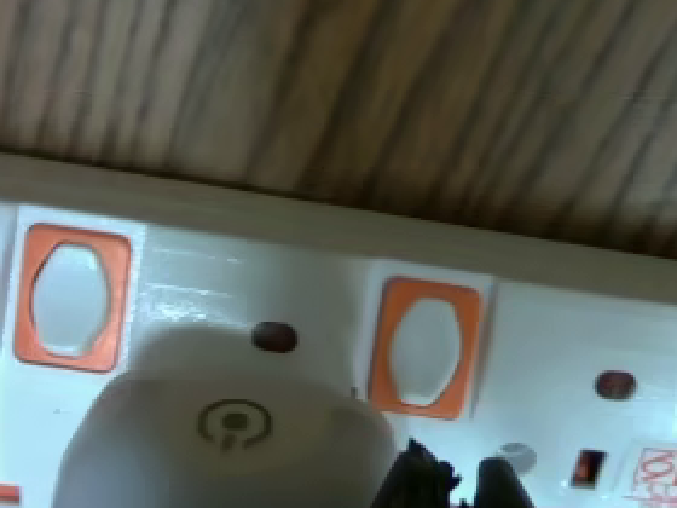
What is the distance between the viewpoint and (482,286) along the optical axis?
12.2cm

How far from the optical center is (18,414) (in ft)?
0.443

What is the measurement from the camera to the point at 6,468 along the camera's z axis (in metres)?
0.142

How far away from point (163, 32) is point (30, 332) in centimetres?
5.1

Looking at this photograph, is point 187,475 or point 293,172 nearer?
point 187,475

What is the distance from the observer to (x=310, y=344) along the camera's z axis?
126 millimetres

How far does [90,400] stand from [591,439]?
0.263 feet

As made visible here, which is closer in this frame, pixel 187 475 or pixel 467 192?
pixel 187 475

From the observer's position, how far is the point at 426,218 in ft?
0.455

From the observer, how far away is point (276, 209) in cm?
13.4

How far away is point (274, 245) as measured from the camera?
0.124 meters

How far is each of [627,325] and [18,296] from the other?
0.094m

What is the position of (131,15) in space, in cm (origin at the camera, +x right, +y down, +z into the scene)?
(-3.2, -3.8, 12.9)

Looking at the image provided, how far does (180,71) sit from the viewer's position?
0.132 m

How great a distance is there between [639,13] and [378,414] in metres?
0.075

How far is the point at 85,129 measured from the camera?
0.455ft

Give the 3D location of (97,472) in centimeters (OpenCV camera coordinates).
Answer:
(-3.0, 2.8, 10.8)

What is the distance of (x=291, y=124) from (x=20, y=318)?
51mm

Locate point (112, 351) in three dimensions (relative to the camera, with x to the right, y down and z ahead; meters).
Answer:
(-0.034, 0.015, 0.129)

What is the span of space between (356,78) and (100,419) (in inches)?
2.50

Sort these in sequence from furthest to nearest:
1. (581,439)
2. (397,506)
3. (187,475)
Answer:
(581,439) → (187,475) → (397,506)

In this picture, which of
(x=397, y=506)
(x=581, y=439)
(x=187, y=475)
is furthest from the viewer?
(x=581, y=439)

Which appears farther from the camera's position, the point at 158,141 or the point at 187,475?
the point at 158,141
